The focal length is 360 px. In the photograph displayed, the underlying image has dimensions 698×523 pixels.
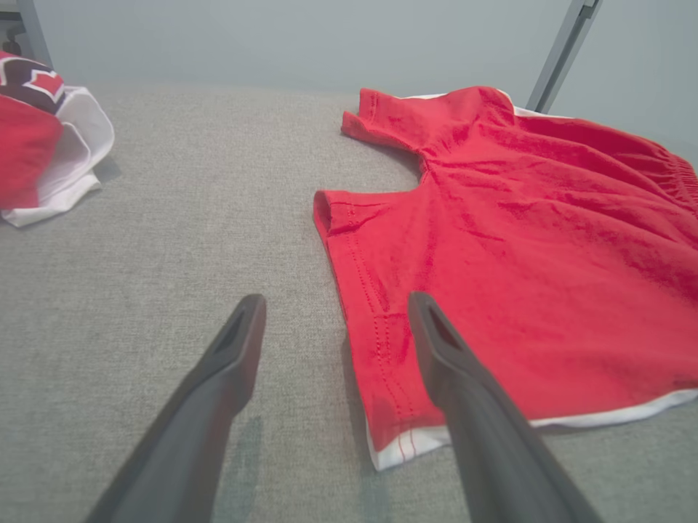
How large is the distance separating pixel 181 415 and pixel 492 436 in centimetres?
5.6

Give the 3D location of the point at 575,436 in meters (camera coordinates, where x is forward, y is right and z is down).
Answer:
(0.162, 0.101, 0.078)

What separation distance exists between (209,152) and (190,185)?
0.045m

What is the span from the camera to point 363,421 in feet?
0.488

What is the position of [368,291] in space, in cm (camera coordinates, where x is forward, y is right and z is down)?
(17.9, 0.9, 1.5)

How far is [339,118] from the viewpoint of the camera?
0.335 meters

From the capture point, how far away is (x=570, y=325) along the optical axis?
18.7cm

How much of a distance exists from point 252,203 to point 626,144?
314 millimetres

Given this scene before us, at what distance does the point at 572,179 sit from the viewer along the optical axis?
0.258 m

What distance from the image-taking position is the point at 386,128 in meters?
0.301

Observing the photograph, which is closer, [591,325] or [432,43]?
[591,325]

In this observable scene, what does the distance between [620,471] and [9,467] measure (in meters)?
0.240

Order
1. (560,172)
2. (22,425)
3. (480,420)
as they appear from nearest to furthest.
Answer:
(480,420) < (22,425) < (560,172)

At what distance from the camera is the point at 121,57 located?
549 mm

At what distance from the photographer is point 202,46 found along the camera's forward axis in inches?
22.25

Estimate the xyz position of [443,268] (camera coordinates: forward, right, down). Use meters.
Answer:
(0.199, 0.051, 0.004)

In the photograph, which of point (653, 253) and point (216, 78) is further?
point (216, 78)

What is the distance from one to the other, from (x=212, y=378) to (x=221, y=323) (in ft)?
0.303

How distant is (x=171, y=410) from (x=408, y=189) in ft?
0.712

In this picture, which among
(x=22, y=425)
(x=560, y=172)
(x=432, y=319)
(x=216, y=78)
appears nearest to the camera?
(x=432, y=319)

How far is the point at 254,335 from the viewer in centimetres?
8.9

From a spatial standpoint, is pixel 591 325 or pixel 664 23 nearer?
pixel 591 325

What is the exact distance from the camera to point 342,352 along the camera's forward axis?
0.537ft
